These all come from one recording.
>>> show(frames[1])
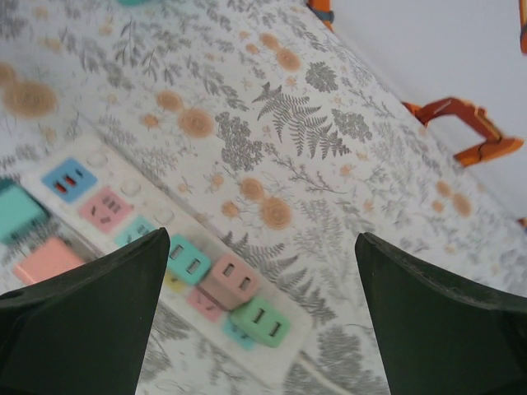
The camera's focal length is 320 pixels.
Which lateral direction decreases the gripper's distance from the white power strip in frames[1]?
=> Left
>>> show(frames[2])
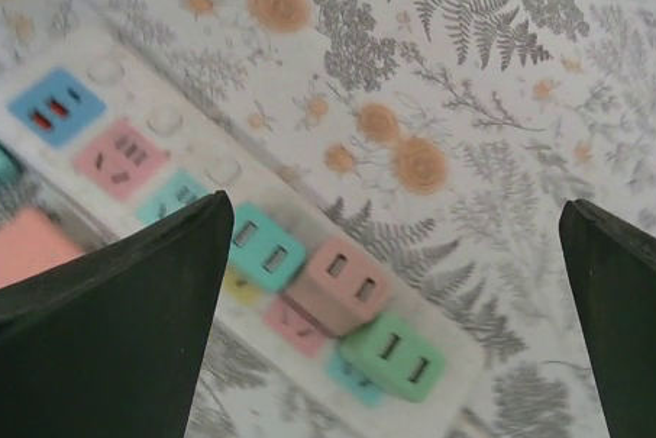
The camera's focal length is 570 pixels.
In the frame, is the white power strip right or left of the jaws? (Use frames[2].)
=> Left
